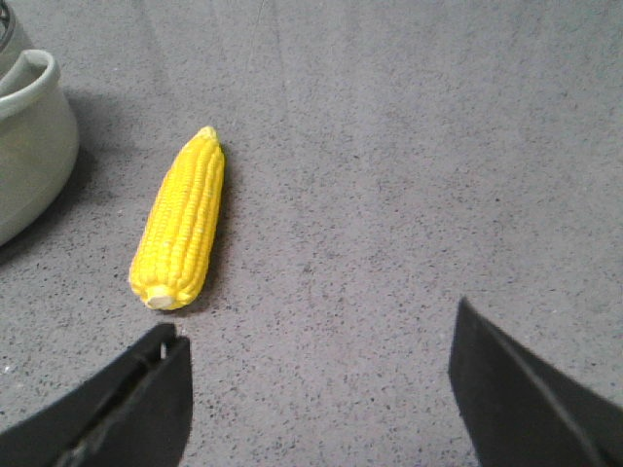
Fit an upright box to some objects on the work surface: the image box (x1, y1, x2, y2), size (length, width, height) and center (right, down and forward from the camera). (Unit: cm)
yellow corn cob: [129, 126, 225, 309]; [17.0, 4.5, 4.9]; [-9.2, -1.7, 37.1] cm

